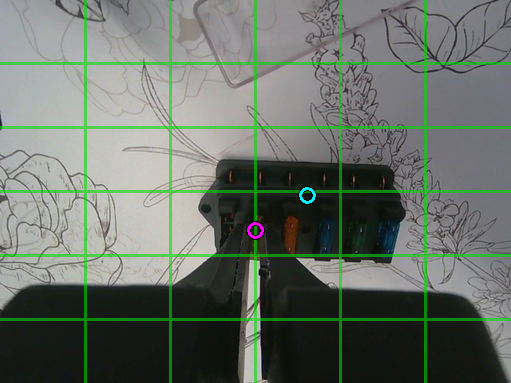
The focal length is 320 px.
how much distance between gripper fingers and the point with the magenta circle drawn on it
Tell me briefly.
I estimate 0.6 in.
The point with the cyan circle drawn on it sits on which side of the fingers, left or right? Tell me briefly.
Confirmed: right.
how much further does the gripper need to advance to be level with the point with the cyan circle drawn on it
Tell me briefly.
0.6 in in the pointing direction.
